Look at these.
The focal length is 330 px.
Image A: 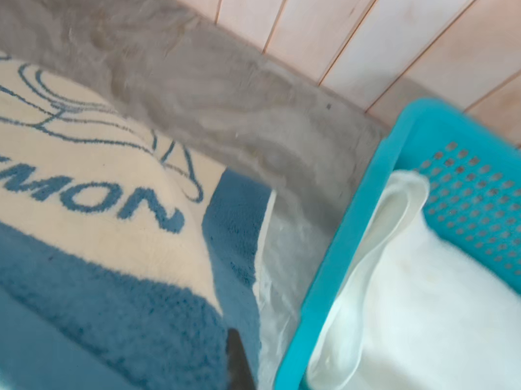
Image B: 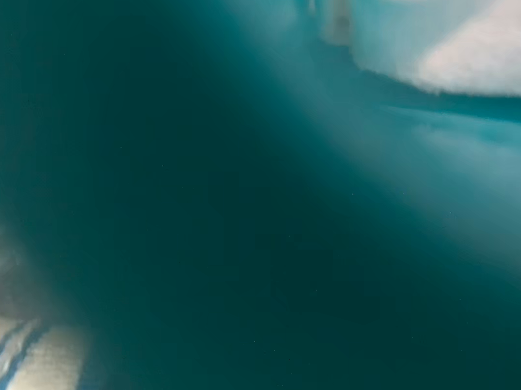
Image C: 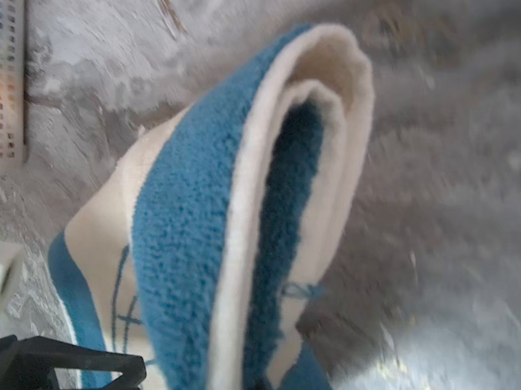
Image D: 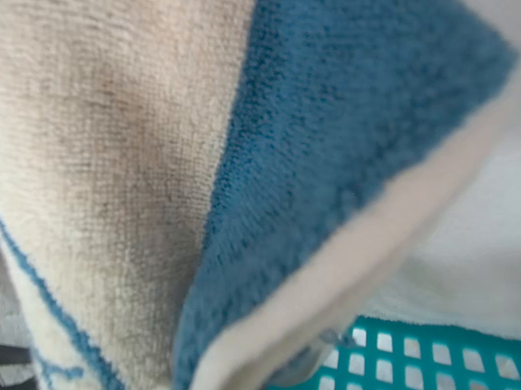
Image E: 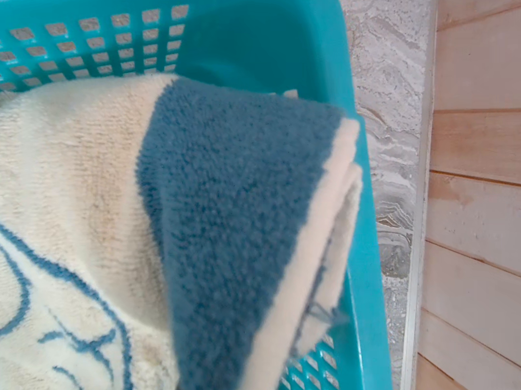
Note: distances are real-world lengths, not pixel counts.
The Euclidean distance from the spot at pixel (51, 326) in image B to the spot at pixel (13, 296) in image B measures 2 cm.
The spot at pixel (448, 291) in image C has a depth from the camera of 17 cm.
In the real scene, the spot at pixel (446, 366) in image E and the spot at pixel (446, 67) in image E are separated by 27 cm, point to point.
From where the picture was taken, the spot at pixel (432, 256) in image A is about 34 cm away.
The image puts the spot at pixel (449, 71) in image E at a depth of 32 cm.
